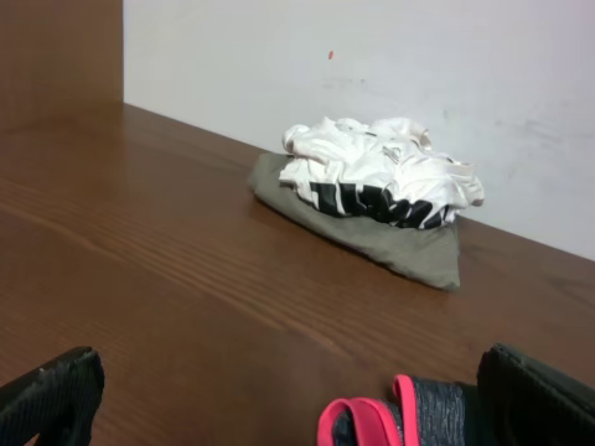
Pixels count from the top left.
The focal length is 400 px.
Where along the depth axis is pixel [324, 310], counting from the camera (cm)?
Answer:
approximately 36.5 cm
i need the depth for pixel [132, 67]
Report lengths in cm.
Answer:
approximately 67.5 cm
Which one is closer up, pixel [5, 347] or pixel [370, 122]?
Answer:
pixel [5, 347]
Estimate the distance from the camera to pixel [379, 170]. Report lengths in cm.
Answer:
approximately 43.9 cm
What's the camera's distance to pixel [134, 77] (cm)?
Answer:
approximately 68.1 cm
Tell me how far into the scene pixel [13, 197] sits, measured from the camera. Report lengths in cm.
Answer:
approximately 41.2 cm
Could you work out the distance between pixel [379, 170] and pixel [370, 122] (cm)?
Answer:
approximately 16.6 cm
